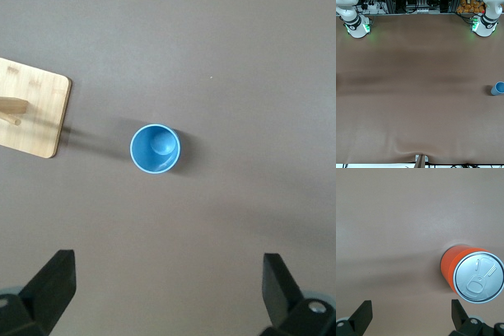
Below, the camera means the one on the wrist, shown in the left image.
Q1. What is the distance between the camera and the cup seen at x=155, y=150?
(A) 606 mm
(B) 79 mm
(C) 307 mm
(D) 156 mm
A1. (A) 606 mm

Q2. So if I just push forward from here, do I pass within 33 mm of the cup seen at x=155, y=150?
(A) No
(B) Yes
A2. (A) No

